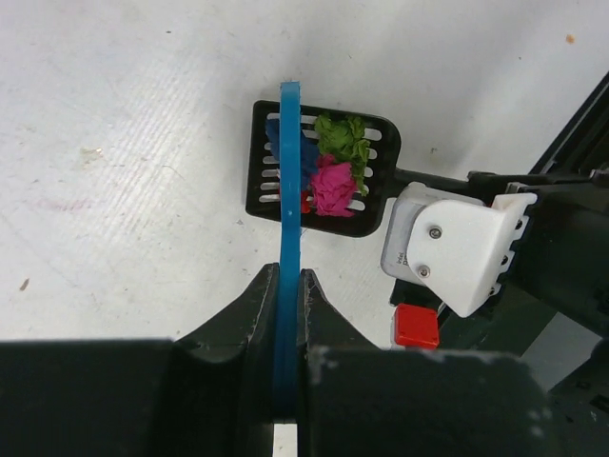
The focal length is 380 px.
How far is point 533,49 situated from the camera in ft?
1.100

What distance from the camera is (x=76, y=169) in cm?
28.8

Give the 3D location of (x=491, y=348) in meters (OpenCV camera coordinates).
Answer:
(0.228, 0.140, 0.448)

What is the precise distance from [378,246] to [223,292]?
15.6cm

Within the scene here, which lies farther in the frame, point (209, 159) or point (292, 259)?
point (209, 159)

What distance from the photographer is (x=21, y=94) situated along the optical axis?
0.865ft

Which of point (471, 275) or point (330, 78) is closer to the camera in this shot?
point (471, 275)

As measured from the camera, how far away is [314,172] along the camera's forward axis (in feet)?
0.971

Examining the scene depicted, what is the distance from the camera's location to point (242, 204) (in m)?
0.326

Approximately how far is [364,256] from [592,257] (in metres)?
0.210

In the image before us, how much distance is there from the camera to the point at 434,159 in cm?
35.1

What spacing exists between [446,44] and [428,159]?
3.87 inches

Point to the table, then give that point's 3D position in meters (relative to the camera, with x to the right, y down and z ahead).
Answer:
(124,144), at (-0.139, -0.069, 0.289)

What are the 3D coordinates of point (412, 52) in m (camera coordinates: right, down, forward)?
(0.093, -0.152, 0.314)

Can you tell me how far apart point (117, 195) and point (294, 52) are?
0.597 feet

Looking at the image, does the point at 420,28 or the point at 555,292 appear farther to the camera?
the point at 420,28

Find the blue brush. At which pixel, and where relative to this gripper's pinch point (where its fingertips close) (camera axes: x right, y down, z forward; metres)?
(287, 144), offset (-0.001, -0.051, -0.006)

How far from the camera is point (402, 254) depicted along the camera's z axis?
16.9cm

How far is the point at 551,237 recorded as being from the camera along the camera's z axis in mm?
189
